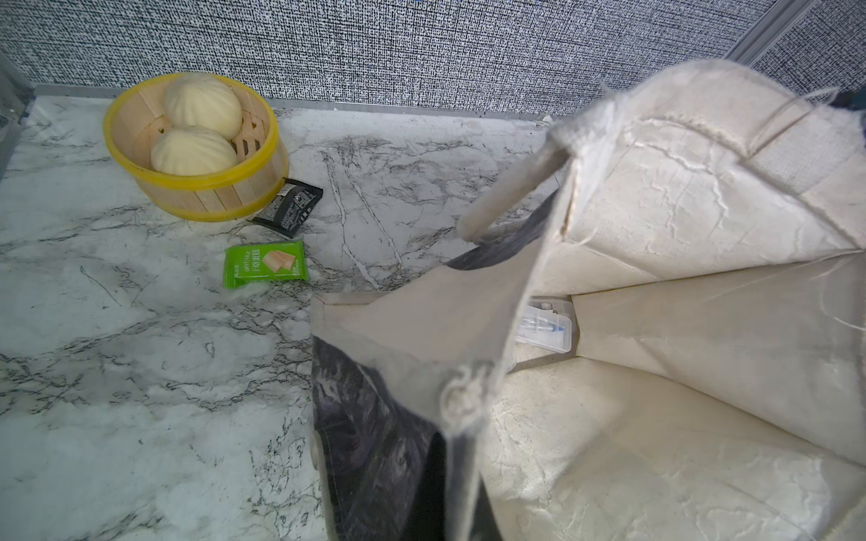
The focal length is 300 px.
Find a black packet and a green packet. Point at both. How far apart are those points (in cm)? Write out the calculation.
Black packet: at (287, 211), depth ≈ 36.2 cm
Green packet: at (275, 262), depth ≈ 34.0 cm
Difference across the image ≈ 5.8 cm
Depth difference = 36.2 − 34.0 = 2.2 cm
Straight-line distance = √(difference across the image² + depth difference²) = √(5.8² + 2.2²) = 6.2 cm
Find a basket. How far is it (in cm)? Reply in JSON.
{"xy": [227, 194], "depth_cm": 33.3}
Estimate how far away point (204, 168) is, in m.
0.315
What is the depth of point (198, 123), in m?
0.338
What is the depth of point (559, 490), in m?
0.265
